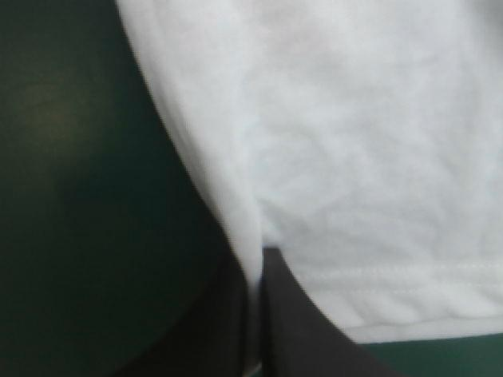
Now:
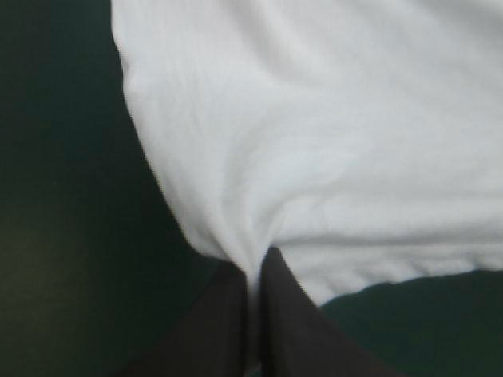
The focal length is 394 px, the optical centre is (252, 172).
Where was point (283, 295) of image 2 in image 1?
on the gripper
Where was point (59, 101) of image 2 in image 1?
out of view
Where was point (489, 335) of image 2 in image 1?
out of view
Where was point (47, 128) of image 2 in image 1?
out of view
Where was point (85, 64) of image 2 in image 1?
out of view
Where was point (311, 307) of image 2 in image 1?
on the gripper
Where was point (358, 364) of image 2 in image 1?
on the gripper
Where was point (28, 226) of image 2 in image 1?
out of view
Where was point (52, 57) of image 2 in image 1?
out of view
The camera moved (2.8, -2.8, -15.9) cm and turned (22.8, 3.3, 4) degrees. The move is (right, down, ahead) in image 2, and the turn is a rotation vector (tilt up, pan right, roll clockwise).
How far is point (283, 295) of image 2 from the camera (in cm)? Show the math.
Same point in image 1: it moves with the camera, so can't triangulate
Estimated depth ≈ 8.8 cm
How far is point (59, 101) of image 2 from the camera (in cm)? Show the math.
Same point in image 1: out of view, so can't triangulate
Estimated depth ≈ 23.6 cm
